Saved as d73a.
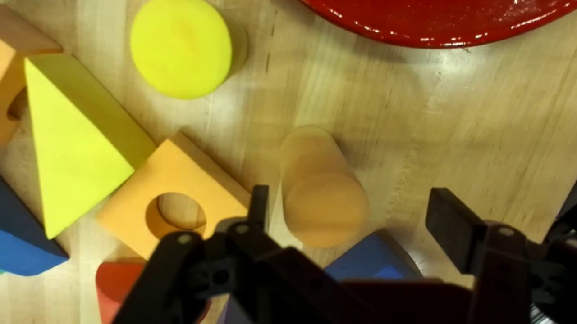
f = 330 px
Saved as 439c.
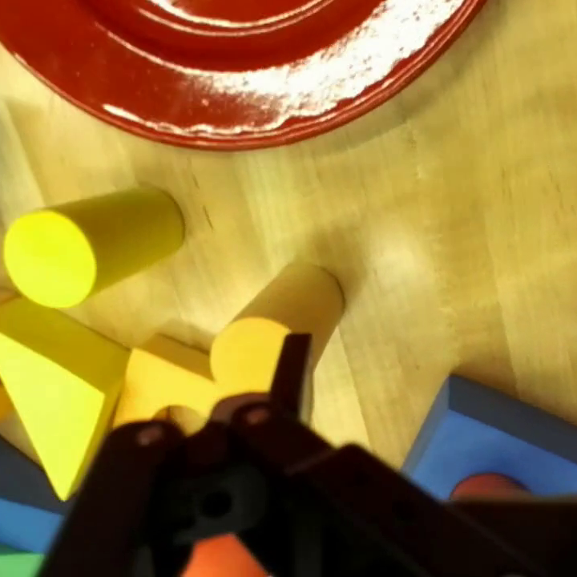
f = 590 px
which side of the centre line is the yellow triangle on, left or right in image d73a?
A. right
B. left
B
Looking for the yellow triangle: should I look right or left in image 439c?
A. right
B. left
B
